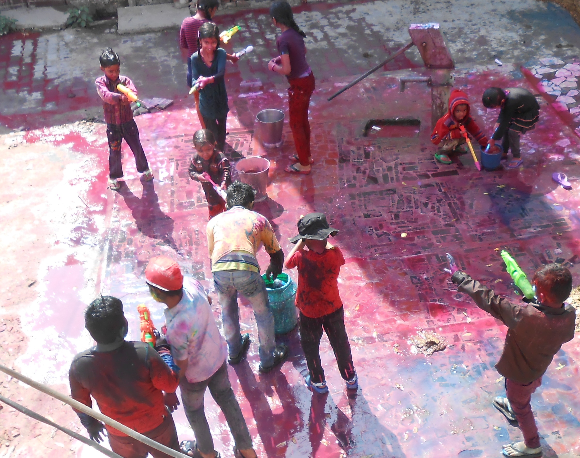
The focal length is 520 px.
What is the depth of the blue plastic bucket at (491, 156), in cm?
655.5
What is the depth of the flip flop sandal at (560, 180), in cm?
632.8
